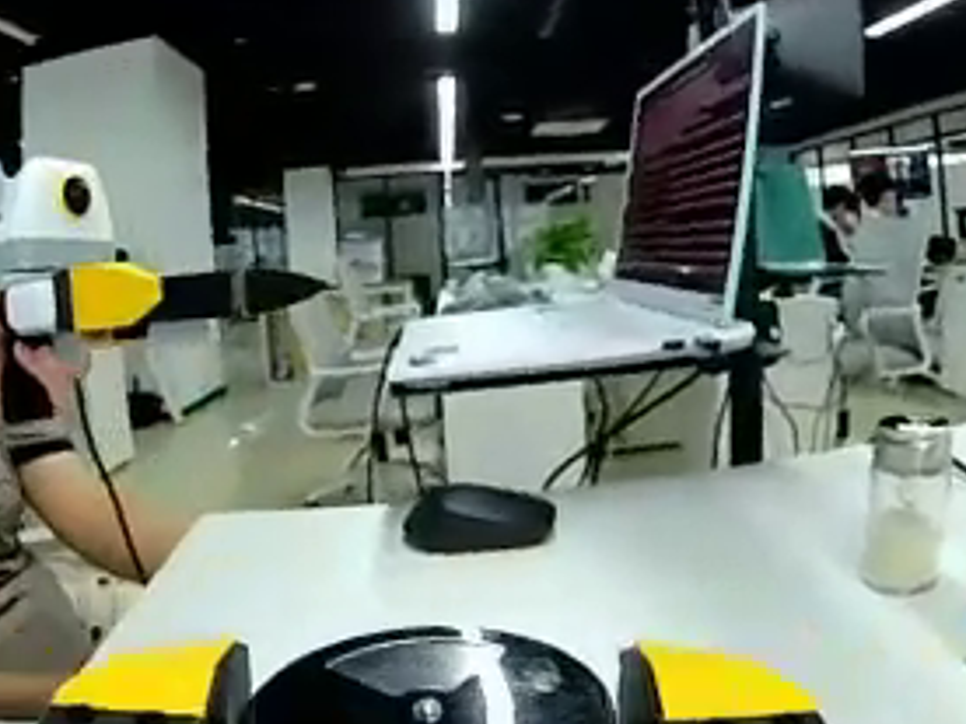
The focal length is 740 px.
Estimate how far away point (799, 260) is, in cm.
170.7
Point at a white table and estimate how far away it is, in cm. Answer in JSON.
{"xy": [726, 564], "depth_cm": 39.3}
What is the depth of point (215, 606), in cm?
38.7
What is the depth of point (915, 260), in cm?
229.2
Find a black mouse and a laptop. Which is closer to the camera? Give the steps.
Black mouse: at (474, 519), depth ≈ 45.9 cm
Laptop: at (691, 162), depth ≈ 60.6 cm
Comparison: 45.9 < 60.6
Answer: black mouse
